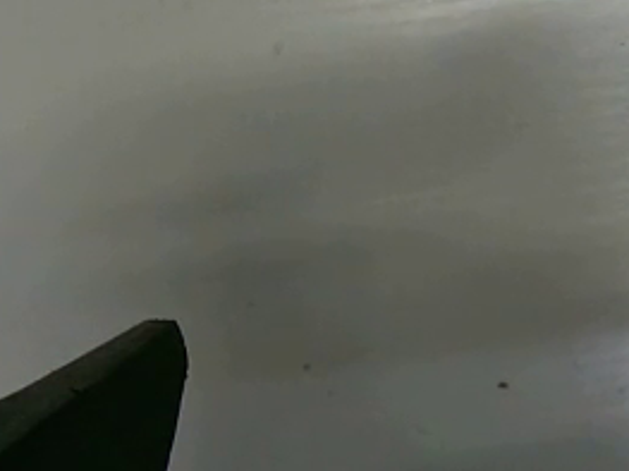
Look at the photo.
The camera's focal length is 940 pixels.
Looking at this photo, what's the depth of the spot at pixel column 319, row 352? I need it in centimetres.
Approx. 20.8cm

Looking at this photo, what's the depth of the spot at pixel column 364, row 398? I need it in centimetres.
Approx. 20.9cm

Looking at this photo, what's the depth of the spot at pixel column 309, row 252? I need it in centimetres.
Approx. 20.3cm

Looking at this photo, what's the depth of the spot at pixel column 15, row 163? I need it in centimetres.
Approx. 21.1cm

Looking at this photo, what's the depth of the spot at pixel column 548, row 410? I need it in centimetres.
Approx. 20.2cm

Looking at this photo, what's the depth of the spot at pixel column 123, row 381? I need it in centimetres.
Approx. 13.0cm

